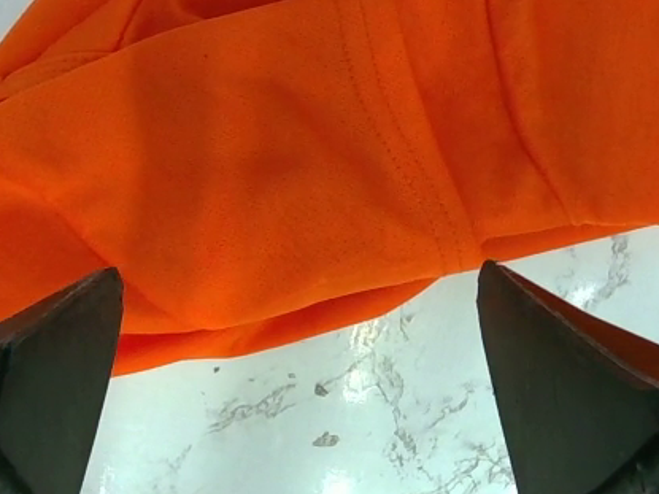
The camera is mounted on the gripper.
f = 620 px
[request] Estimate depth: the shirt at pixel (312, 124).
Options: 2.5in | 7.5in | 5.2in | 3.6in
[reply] 7.5in
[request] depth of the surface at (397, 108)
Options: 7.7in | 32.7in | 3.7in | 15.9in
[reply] 7.7in
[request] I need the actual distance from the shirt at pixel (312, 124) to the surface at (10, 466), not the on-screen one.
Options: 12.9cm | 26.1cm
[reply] 12.9cm
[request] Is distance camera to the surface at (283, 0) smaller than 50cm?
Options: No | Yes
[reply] Yes
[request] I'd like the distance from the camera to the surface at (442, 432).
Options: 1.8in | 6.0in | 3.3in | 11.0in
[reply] 11.0in
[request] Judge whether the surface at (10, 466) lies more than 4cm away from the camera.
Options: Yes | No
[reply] Yes
